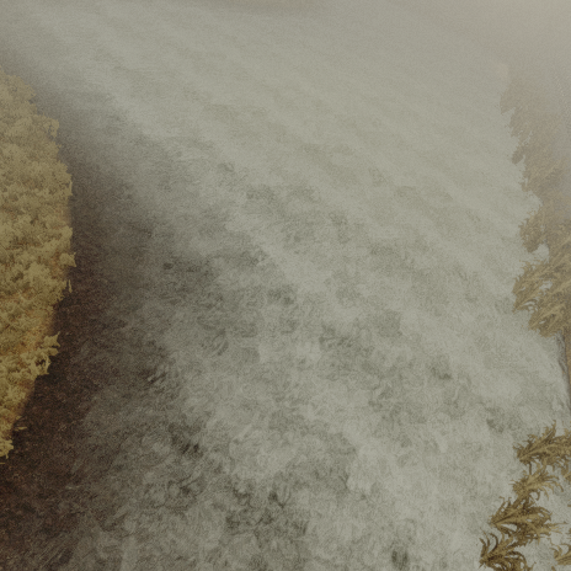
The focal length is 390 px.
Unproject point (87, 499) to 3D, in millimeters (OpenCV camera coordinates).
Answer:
(-3583, 3923, 7270)

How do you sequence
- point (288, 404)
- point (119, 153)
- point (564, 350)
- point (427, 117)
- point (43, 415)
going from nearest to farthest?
1. point (43, 415)
2. point (288, 404)
3. point (564, 350)
4. point (119, 153)
5. point (427, 117)

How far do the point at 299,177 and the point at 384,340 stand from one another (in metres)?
8.79

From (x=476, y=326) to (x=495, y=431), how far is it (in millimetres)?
3892

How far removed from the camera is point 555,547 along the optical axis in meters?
8.16

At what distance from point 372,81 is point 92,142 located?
70.5 feet

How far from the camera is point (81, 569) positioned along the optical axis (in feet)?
21.4

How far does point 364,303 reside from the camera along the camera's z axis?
1254 cm

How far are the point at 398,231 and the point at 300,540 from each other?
1200 cm

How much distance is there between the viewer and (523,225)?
57.3 ft

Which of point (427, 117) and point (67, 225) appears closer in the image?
point (67, 225)

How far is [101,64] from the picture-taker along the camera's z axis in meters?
20.7

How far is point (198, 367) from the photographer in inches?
381

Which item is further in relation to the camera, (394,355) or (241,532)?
(394,355)

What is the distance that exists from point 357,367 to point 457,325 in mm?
4379

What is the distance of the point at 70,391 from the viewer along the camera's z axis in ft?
28.2

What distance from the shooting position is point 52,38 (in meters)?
21.4

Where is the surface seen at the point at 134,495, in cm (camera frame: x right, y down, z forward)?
(-283, 399, 746)

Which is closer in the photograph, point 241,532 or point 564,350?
point 241,532

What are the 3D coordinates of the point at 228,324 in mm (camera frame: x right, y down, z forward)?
(-1515, 1085, 10798)

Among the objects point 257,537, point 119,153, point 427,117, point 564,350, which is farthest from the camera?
point 427,117

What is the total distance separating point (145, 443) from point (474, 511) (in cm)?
746

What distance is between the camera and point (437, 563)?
24.8 ft
